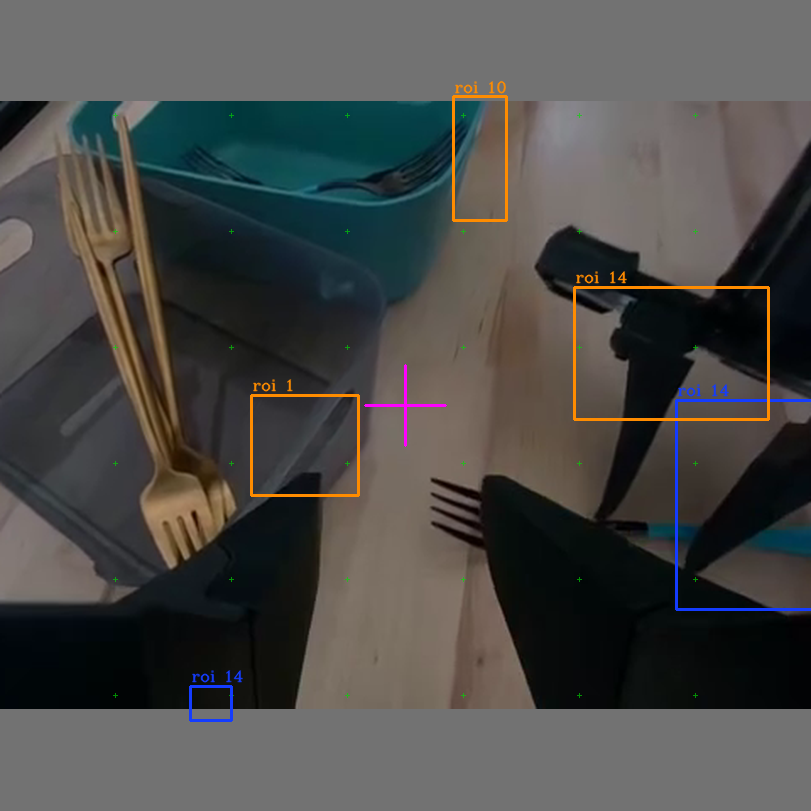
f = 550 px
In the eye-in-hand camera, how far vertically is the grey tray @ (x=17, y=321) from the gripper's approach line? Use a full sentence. For the arm to point straight at the grey tray @ (x=17, y=321), its up/down shift in the gripper's own frame is 4mm up.
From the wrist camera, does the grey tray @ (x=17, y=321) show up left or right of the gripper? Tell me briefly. The grey tray @ (x=17, y=321) lies to the gripper's left.
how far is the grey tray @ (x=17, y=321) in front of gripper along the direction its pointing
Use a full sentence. For the fingertips to be even with the grey tray @ (x=17, y=321), the arm must advance 174mm.
